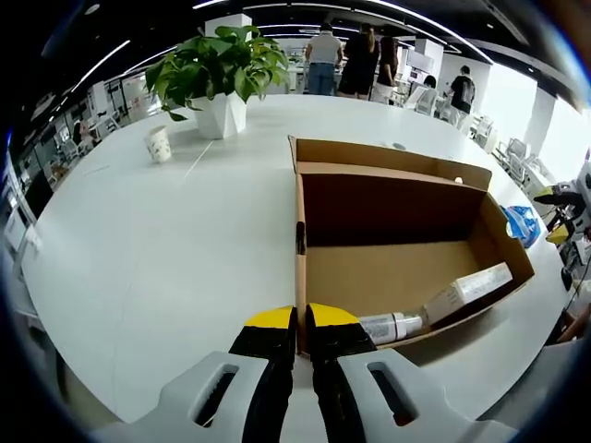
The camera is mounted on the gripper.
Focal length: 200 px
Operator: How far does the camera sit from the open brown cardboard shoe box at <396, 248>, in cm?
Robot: 22.9 centimeters
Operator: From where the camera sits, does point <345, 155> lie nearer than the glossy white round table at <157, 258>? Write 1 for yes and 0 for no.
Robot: 0
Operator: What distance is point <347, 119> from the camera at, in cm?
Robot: 58.6 centimeters
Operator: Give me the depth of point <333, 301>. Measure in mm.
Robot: 186 millimeters
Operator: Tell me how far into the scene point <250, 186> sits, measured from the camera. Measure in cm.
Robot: 32.1 centimeters
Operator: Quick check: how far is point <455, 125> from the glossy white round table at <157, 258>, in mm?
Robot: 4187 millimeters
